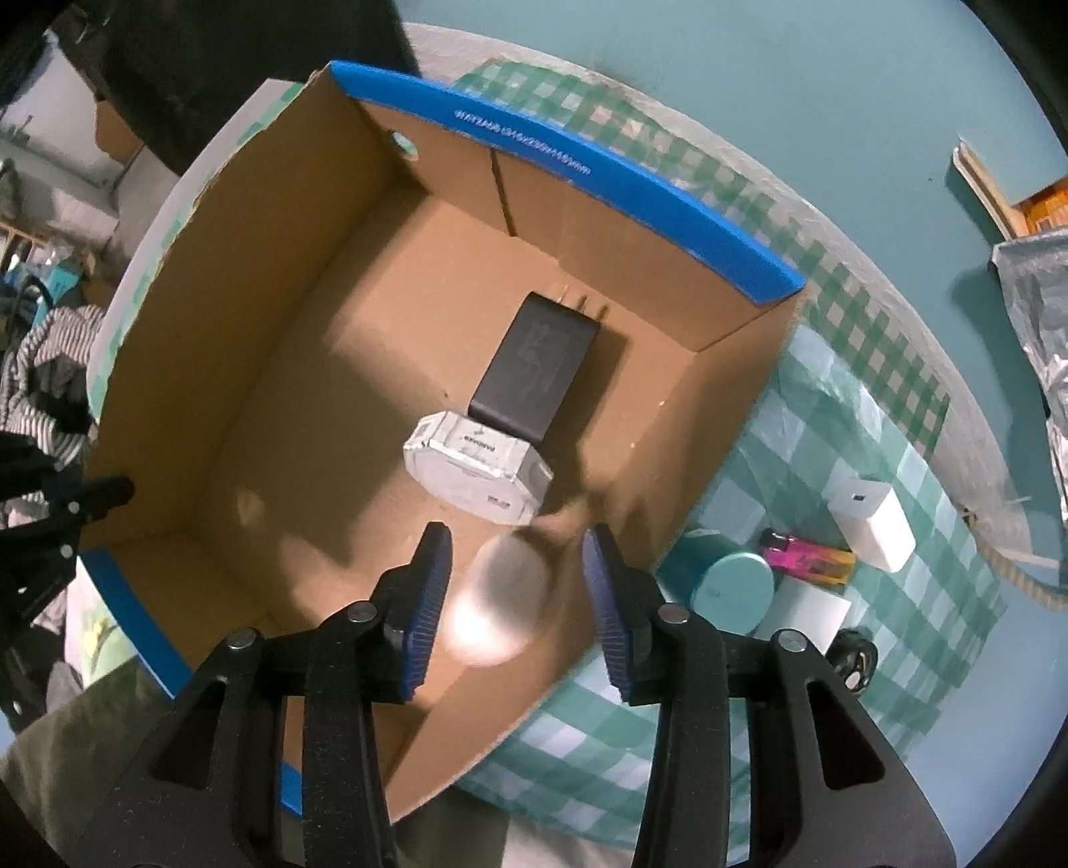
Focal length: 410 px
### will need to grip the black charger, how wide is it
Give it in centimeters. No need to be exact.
4 centimeters

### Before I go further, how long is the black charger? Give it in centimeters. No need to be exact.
6 centimeters

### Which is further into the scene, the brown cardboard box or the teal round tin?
The brown cardboard box

